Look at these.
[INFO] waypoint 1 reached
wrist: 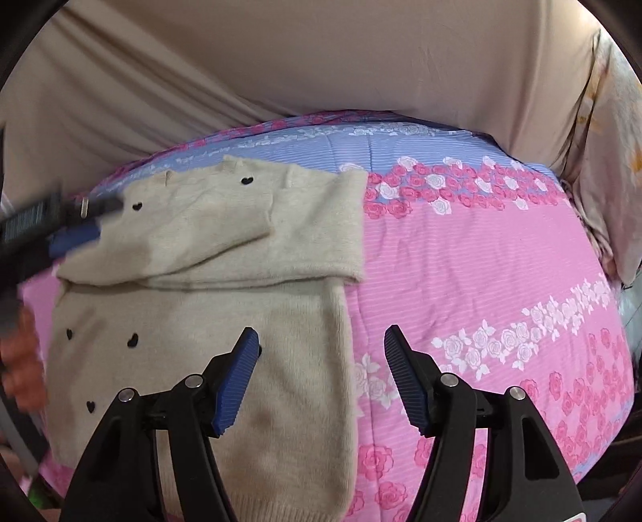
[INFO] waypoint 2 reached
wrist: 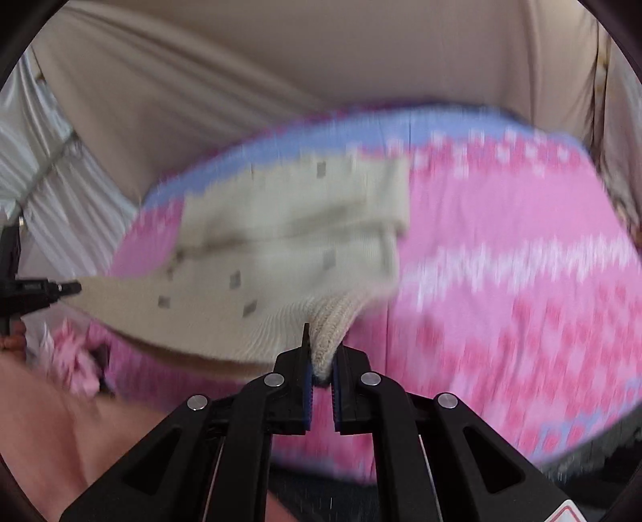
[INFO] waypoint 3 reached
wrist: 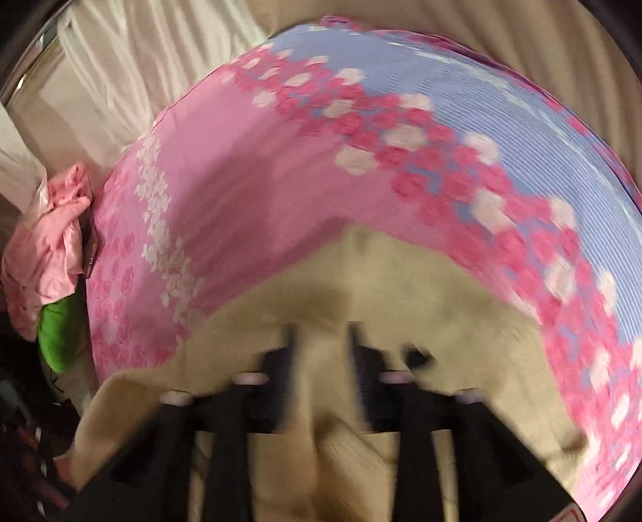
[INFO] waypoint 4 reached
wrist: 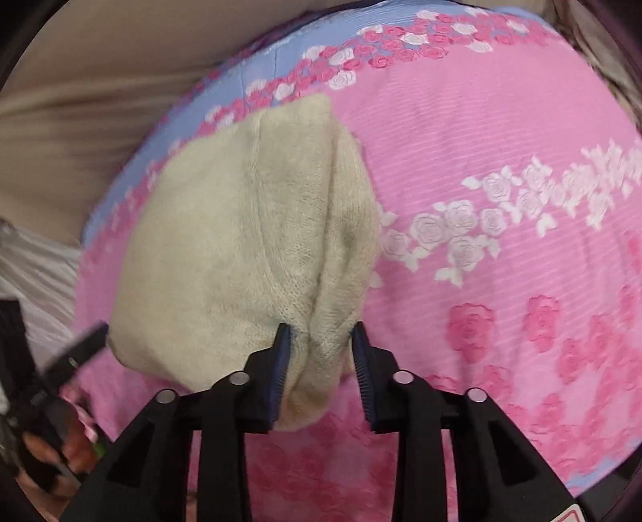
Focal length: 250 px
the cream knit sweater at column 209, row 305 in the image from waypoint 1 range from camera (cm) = 25.6
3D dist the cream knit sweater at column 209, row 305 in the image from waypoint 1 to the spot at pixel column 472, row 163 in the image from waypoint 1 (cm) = 49.8
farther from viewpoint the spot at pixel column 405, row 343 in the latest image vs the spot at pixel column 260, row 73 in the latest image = spot at pixel column 260, row 73 in the latest image
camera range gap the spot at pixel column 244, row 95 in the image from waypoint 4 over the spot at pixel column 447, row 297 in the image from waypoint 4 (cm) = 16.1
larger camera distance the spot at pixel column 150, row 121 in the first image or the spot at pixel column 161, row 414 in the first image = spot at pixel column 150, row 121 in the first image
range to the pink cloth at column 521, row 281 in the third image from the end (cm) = 27.0
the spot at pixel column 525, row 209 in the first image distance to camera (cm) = 33.4
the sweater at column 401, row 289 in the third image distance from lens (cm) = 15.1
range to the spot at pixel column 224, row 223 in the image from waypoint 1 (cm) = 31.7
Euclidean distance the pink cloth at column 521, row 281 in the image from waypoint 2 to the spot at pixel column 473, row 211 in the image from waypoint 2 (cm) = 14.0
